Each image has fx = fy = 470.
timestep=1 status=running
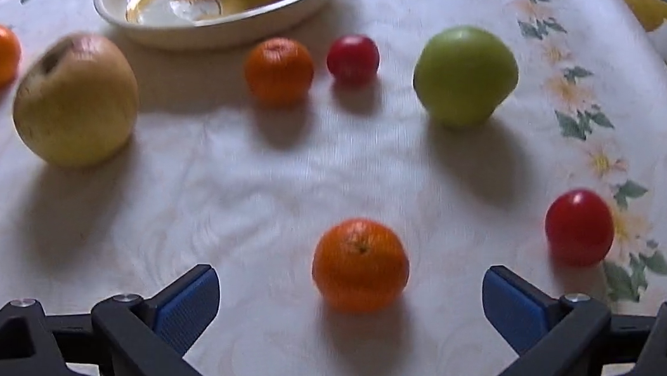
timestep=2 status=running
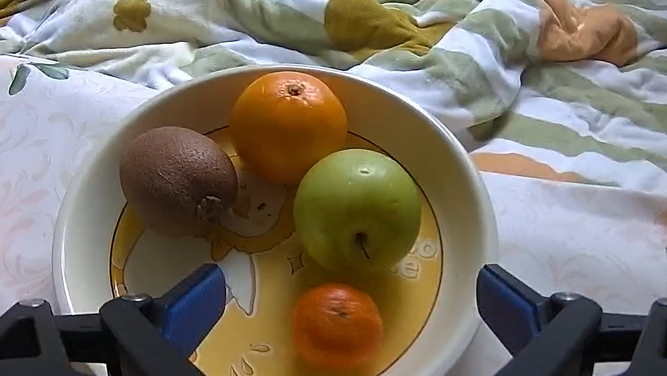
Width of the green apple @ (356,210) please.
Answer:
2.1 inches.
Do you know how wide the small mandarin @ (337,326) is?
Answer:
1.4 inches.
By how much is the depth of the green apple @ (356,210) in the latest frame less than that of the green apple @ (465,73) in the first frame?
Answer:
1.3 inches.
